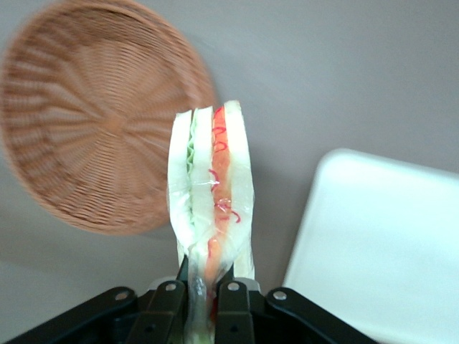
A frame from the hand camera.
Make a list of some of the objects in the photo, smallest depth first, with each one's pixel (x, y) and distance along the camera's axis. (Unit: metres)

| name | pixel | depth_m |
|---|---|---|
| brown wicker basket | [92, 91] | 0.381 |
| white plastic tray | [376, 247] | 0.402 |

